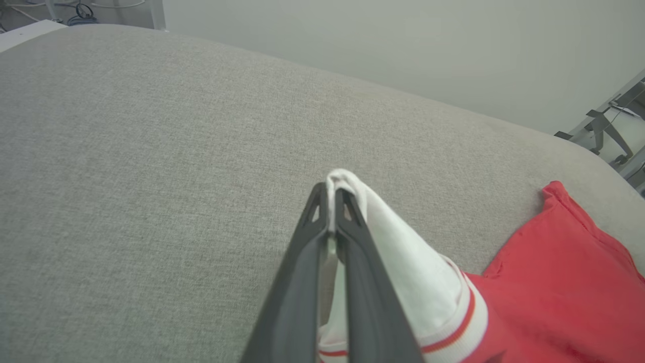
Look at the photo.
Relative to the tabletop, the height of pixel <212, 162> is 0.0 cm.
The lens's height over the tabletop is 17.3 cm.
